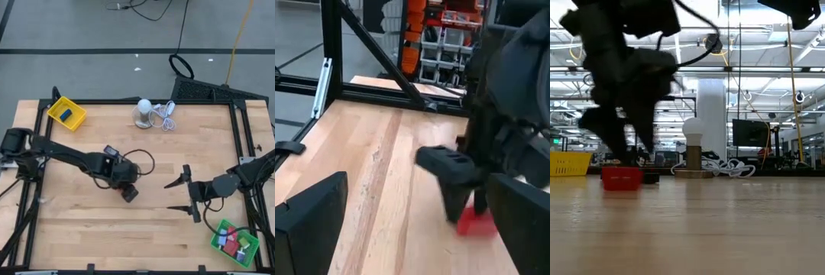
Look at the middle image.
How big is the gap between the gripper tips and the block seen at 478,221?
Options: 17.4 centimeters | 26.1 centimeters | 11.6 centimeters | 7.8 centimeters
26.1 centimeters
